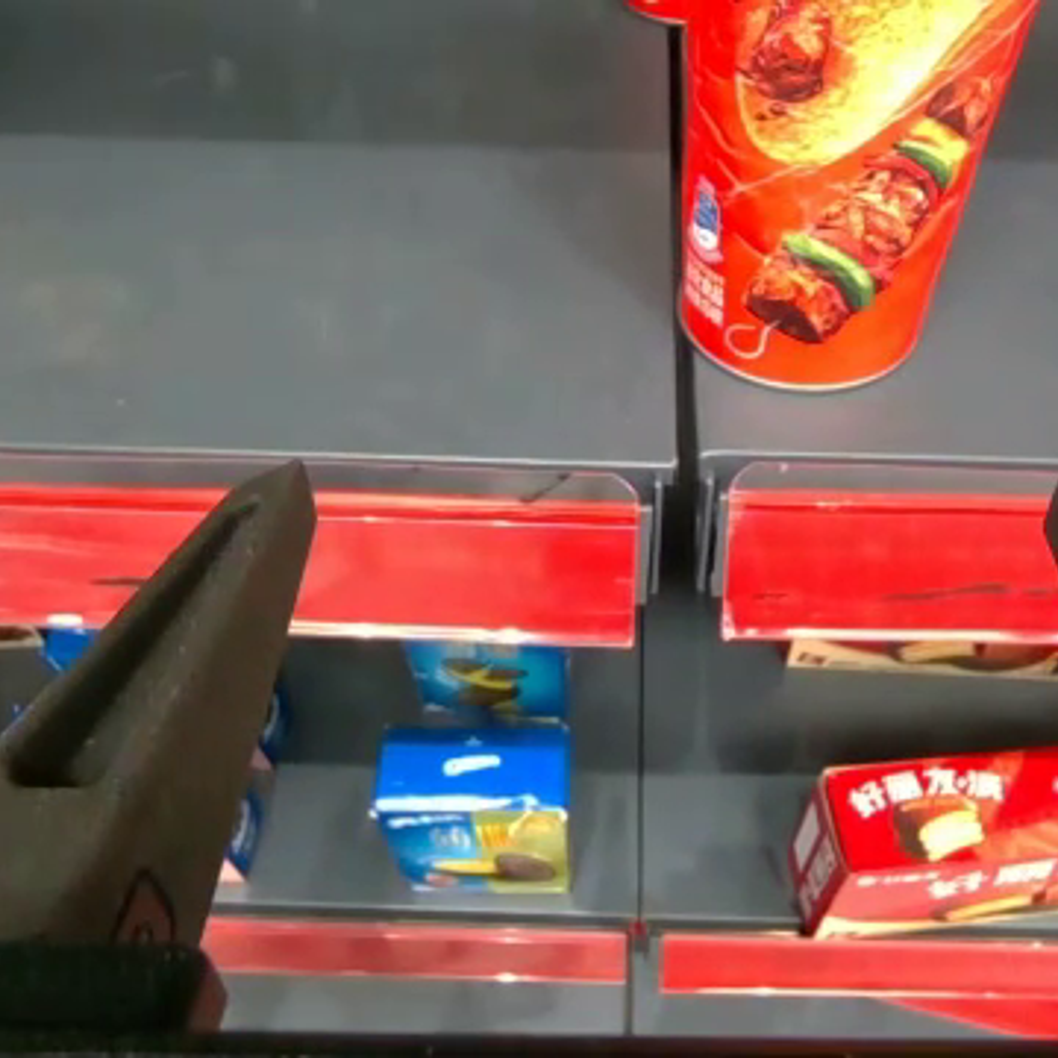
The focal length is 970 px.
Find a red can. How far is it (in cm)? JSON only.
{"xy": [847, 89], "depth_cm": 18.6}
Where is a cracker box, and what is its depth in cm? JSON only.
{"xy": [947, 839], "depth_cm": 44.1}
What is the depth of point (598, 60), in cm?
34.6
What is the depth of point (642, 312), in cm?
26.5
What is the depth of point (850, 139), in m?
0.193
